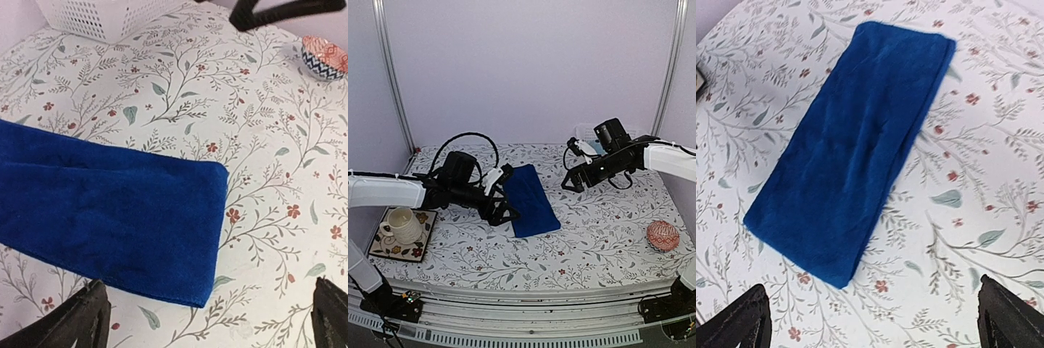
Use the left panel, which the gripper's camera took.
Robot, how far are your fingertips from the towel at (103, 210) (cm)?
Around 16.5 cm.
